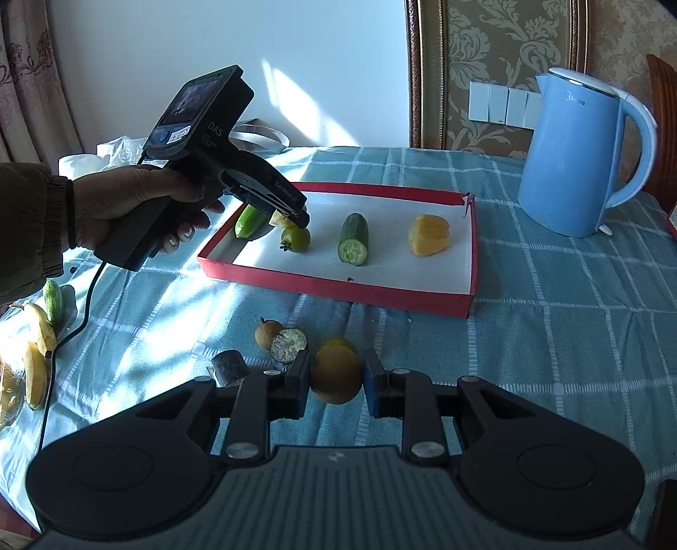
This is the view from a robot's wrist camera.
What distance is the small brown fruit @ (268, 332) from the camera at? 28.2 cm
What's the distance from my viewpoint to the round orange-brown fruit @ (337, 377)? 12.5 cm
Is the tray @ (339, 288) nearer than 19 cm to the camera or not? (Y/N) N
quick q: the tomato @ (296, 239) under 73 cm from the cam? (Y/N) Y
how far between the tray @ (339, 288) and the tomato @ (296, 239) 9.1 cm
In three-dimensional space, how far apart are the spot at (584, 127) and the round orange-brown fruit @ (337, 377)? 42.1 cm
